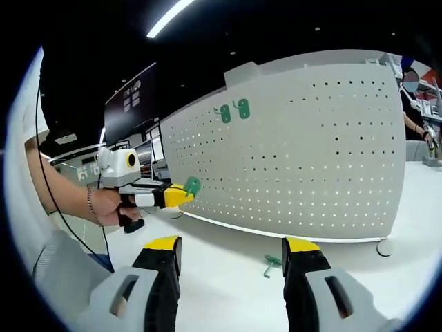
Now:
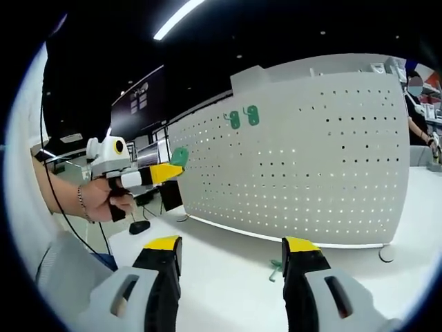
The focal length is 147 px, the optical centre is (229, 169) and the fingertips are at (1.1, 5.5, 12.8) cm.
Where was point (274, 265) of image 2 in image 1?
[268, 261]
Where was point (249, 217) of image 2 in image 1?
[242, 212]
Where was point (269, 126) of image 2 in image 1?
[261, 119]
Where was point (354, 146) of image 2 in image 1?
[348, 138]
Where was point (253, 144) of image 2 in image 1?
[244, 138]
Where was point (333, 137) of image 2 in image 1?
[326, 128]
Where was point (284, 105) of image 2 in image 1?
[275, 97]
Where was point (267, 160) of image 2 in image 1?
[259, 153]
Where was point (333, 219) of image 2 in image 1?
[328, 213]
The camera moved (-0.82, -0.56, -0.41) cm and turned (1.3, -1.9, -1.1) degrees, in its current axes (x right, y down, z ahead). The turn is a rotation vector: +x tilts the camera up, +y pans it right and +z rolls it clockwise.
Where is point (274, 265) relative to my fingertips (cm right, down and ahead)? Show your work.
Same point in image 1: (268, 261)
Lens distortion: too large to triangulate
Depth by eye ~ 25.4 cm
Right of the camera ~ 9.6 cm
Down from the camera ~ 20.6 cm
Offset = (right, down, depth) - fingertips = (9.6, 20.6, 25.4) - (1.1, 5.5, 12.8) = (8.5, 15.1, 12.6) cm
Between the fingers? no
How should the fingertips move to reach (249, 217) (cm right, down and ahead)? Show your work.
Same point in image 1: (242, 212)
Lens distortion: small
With the camera's turn undone = (242, 212) rotated by (-1.3, 1.9, 1.1) degrees = (246, 216)
Disparity in x = 246 - 249 = -3 px, too small to triangulate
Depth by eye ~ 38.0 cm
Right of the camera ~ 5.5 cm
Down from the camera ~ 12.9 cm
Offset = (right, down, depth) - fingertips = (5.5, 12.9, 38.0) - (1.1, 5.5, 12.8) = (4.4, 7.4, 25.2) cm
Between the fingers? no
